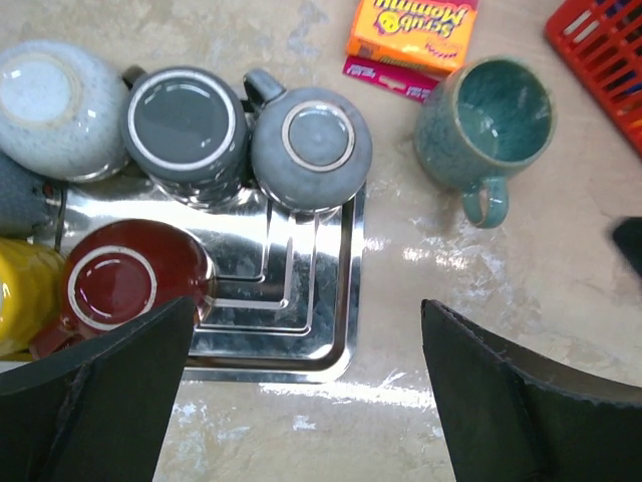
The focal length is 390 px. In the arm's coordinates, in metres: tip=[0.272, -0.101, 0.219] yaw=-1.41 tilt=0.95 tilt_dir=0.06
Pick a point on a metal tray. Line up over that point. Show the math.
Metal tray: pixel (279, 325)
Going straight down, the gripper lands at: (284, 294)
Gap right in the image ~ -0.005 m
Gap up in the image ~ -0.029 m
Image right, in the arm's axes = (cos(yaw), sin(yaw)) = (cos(-1.41), sin(-1.41)) = (0.160, -0.987)
Image up, in the arm's axes = (-sin(yaw), cos(yaw)) = (0.987, 0.160)
Move = gap right * image right + gap up * image up = -0.005 * (0.160, -0.987) + (-0.029) * (0.987, 0.160) = (-0.029, 0.000) m
New position = tip + move = (0.272, -0.101) + (-0.029, 0.000) = (0.243, -0.101) m
Distance to move = sqrt((-0.029)**2 + 0.000**2) = 0.029 m
Lined up before moving (within 0.02 m)? 0.029 >= 0.02, so no
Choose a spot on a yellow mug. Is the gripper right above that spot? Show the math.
Yellow mug: pixel (30, 266)
Going straight down, the gripper lands at: (284, 294)
Gap right in the image ~ -0.178 m
Gap up in the image ~ 0.021 m
Image right, in the arm's axes = (cos(yaw), sin(yaw)) = (cos(-1.41), sin(-1.41)) = (0.160, -0.987)
Image up, in the arm's axes = (-sin(yaw), cos(yaw)) = (0.987, 0.160)
Move = gap right * image right + gap up * image up = -0.178 * (0.160, -0.987) + 0.021 * (0.987, 0.160) = (-0.008, 0.179) m
New position = tip + move = (0.272, -0.101) + (-0.008, 0.179) = (0.264, 0.078) m
Distance to move = sqrt((-0.008)**2 + 0.179**2) = 0.179 m
Lined up (within 0.02 m)? 0.179 >= 0.02, so no
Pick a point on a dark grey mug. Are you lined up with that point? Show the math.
Dark grey mug: pixel (184, 125)
Going straight down, the gripper lands at: (284, 294)
Gap right in the image ~ -0.073 m
Gap up in the image ~ 0.117 m
Image right, in the arm's axes = (cos(yaw), sin(yaw)) = (cos(-1.41), sin(-1.41)) = (0.160, -0.987)
Image up, in the arm's axes = (-sin(yaw), cos(yaw)) = (0.987, 0.160)
Move = gap right * image right + gap up * image up = -0.073 * (0.160, -0.987) + 0.117 * (0.987, 0.160) = (0.104, 0.091) m
New position = tip + move = (0.272, -0.101) + (0.104, 0.091) = (0.376, -0.010) m
Distance to move = sqrt(0.104**2 + 0.091**2) = 0.138 m
Lined up (within 0.02 m)? 0.138 >= 0.02, so no
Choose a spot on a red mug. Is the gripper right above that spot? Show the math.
Red mug: pixel (134, 265)
Going straight down, the gripper lands at: (284, 294)
Gap right in the image ~ -0.103 m
Gap up in the image ~ 0.022 m
Image right, in the arm's axes = (cos(yaw), sin(yaw)) = (cos(-1.41), sin(-1.41)) = (0.160, -0.987)
Image up, in the arm's axes = (-sin(yaw), cos(yaw)) = (0.987, 0.160)
Move = gap right * image right + gap up * image up = -0.103 * (0.160, -0.987) + 0.022 * (0.987, 0.160) = (0.005, 0.105) m
New position = tip + move = (0.272, -0.101) + (0.005, 0.105) = (0.277, 0.004) m
Distance to move = sqrt(0.005**2 + 0.105**2) = 0.105 m
Lined up (within 0.02 m)? 0.105 >= 0.02, so no
